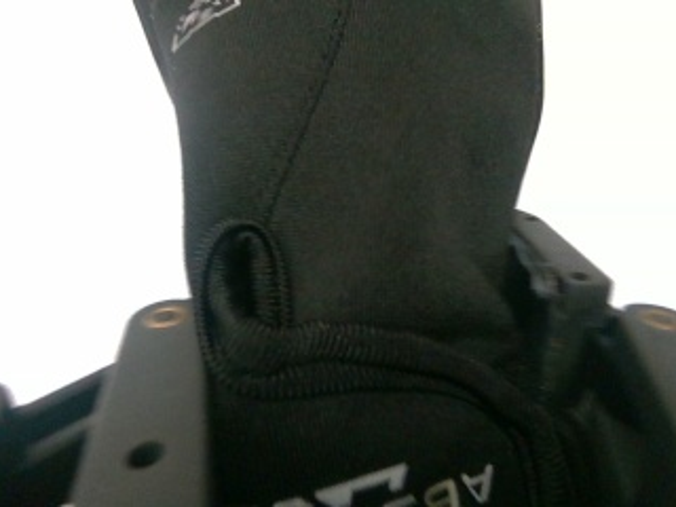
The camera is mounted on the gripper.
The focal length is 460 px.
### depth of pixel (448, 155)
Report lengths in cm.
The depth of pixel (448, 155) is 7.6 centimeters.

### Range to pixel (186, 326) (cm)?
Pixel (186, 326) lies at roughly 7.9 centimeters from the camera.

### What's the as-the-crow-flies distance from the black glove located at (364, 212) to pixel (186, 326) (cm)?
In the real scene, the black glove located at (364, 212) and pixel (186, 326) are separated by 3.6 centimeters, point to point.

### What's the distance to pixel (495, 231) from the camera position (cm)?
Pixel (495, 231) has a depth from the camera of 8.4 centimeters.

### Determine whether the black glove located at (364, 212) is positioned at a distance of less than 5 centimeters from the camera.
nope

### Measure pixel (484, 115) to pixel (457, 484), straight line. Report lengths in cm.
The Euclidean distance from pixel (484, 115) to pixel (457, 484) measures 6.1 centimeters.

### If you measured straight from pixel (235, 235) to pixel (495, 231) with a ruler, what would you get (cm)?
The real-world distance between pixel (235, 235) and pixel (495, 231) is approximately 4.7 centimeters.

